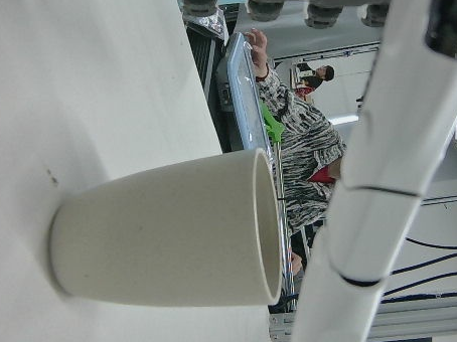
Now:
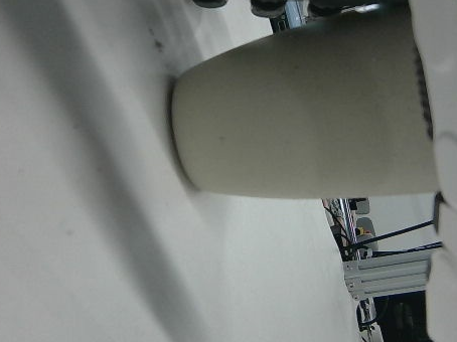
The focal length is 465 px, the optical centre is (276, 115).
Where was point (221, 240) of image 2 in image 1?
[99, 330]
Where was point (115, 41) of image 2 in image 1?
[8, 195]
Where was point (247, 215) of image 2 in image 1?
hidden
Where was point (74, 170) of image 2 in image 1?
out of view
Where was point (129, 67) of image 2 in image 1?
[19, 211]
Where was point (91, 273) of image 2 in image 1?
out of view
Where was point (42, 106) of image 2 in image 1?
out of view
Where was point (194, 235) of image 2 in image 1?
[67, 333]
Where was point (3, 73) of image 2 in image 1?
out of view
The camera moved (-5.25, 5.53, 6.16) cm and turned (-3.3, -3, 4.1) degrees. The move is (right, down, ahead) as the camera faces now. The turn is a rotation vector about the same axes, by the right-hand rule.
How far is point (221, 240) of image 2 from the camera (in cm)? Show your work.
Match in image 1: (99, 330)
Lens distortion: small
Without the rotation = (99, 330) rotated by (3.3, 3, -4.1) degrees = (144, 306)
Shift in x = 144 - 221 = -77 px
Pixels from centre = 144 - 276 = -132 px
Depth = (focal length × move right - pixels from centre × move ahead) / shift = (465 × (-5.25) - (-132) × 6.16) / (-77) = (-2441.25 - (-813.12)) / (-77) = -1628.13 / (-77) = 21.1 cm
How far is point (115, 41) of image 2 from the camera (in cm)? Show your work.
Match in image 1: (8, 195)
Lens distortion: small
Without the rotation = (8, 195) rotated by (3.3, 3, -4.1) degrees = (47, 183)
Shift in y = 183 - 41 = 142 px
Pixels from centre = 183 - 115 = 68 px
Depth = (focal length × move down - pixels from centre × move ahead) / shift = (465 × 5.53 - 68 × 6.16) / 142 = (2571.45 - 418.88) / 142 = 2152.57 / 142 = 15.2 cm
